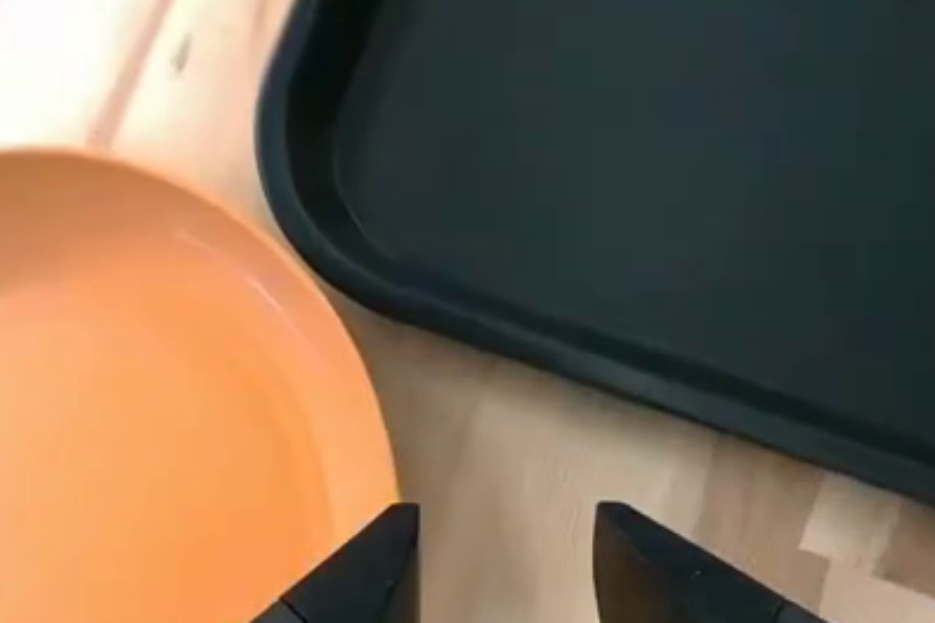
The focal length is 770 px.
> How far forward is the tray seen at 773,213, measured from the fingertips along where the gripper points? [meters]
About 0.160 m
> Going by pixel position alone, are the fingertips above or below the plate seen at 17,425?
Below
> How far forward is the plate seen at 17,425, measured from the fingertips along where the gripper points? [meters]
About 0.150 m
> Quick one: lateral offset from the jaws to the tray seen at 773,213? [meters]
Right by 0.096 m
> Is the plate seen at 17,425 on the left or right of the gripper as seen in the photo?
Left
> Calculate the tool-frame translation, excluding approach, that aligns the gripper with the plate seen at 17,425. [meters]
Left by 0.160 m, down by 0.041 m
